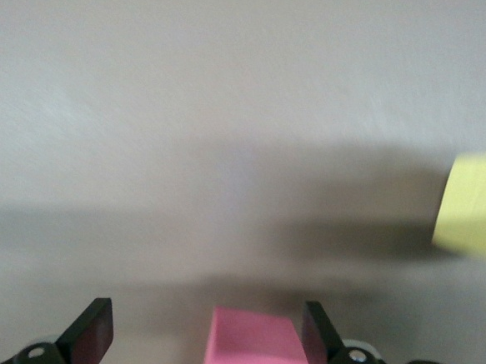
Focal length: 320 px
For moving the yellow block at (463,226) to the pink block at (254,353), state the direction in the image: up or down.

down

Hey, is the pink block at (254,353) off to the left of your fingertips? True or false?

false

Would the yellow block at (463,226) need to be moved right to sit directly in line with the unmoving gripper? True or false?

false

